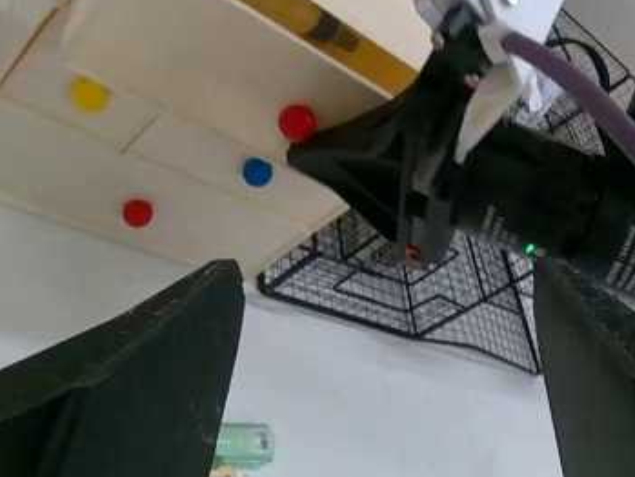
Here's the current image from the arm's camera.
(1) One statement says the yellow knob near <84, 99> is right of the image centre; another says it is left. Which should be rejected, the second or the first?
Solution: the first
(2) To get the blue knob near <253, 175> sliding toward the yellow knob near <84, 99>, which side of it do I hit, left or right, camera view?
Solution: right
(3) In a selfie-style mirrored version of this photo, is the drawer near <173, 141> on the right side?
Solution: yes
